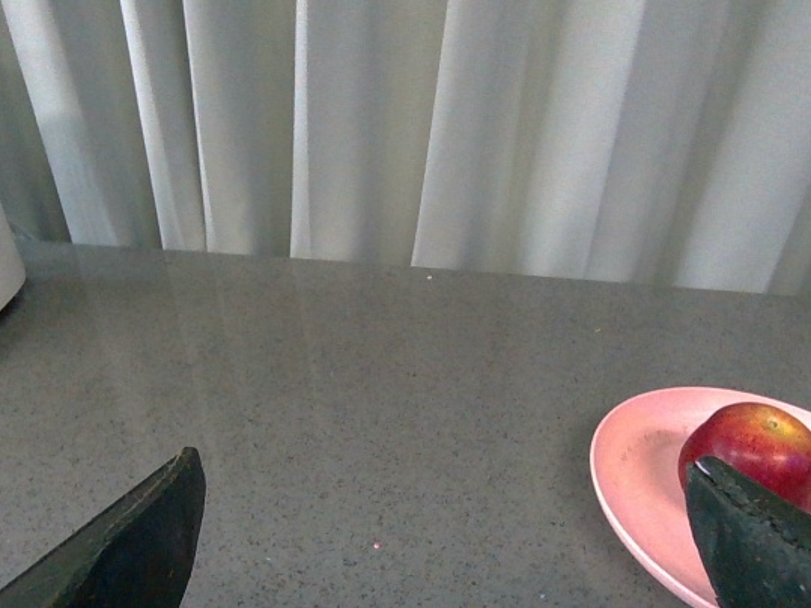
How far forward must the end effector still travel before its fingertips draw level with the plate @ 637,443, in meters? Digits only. 0.281
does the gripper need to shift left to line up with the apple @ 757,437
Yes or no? No.
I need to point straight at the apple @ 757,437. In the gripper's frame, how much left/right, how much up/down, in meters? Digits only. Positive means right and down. [0.223, 0.164]
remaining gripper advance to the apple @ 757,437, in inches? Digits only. 8.5
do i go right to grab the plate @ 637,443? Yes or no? Yes.
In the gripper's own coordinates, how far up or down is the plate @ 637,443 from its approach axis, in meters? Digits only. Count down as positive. 0.222
